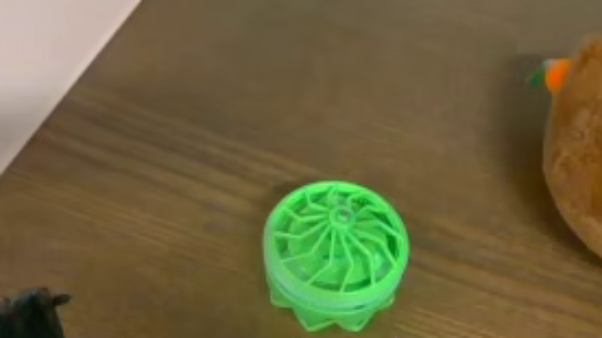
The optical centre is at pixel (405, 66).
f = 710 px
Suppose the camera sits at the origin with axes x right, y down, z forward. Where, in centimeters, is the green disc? -2.4, 6.5, 24.7
